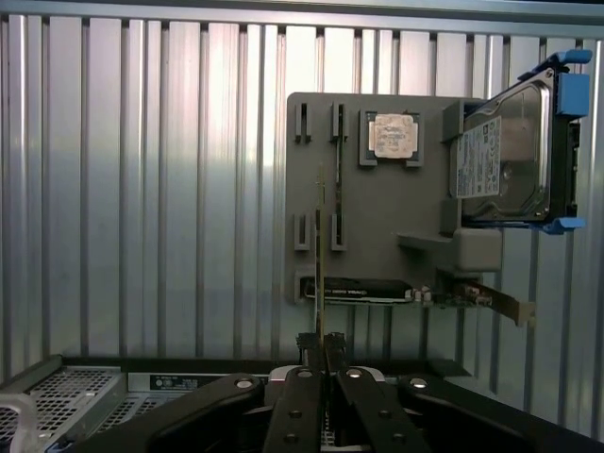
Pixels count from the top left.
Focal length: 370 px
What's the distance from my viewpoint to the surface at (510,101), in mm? 273 millimeters
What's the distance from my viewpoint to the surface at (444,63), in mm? 387 millimeters
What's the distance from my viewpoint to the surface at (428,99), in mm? 377 millimeters
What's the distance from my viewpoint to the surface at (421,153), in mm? 369 millimeters
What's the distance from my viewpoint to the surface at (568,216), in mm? 236 millimeters
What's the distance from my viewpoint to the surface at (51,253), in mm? 376 millimeters
